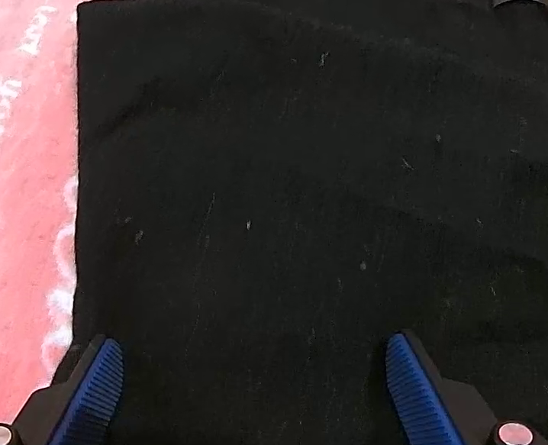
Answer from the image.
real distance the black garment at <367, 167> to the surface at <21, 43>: 0.177 m
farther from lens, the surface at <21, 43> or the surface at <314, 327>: the surface at <21, 43>
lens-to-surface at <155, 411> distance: 0.114 m
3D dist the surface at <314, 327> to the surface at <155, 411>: 0.048 m
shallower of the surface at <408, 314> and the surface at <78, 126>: the surface at <408, 314>
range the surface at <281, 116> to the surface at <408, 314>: 0.073 m
